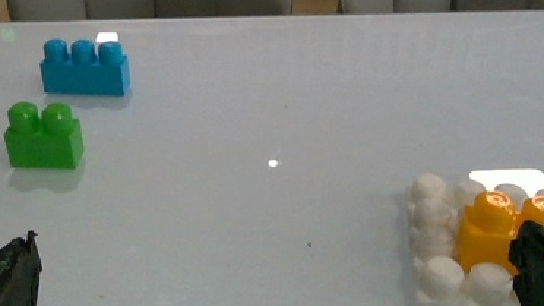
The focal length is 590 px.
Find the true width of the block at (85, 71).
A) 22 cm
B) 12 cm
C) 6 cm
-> C)
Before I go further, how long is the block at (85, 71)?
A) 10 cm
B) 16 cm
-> A)
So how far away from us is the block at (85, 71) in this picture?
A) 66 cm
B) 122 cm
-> A)
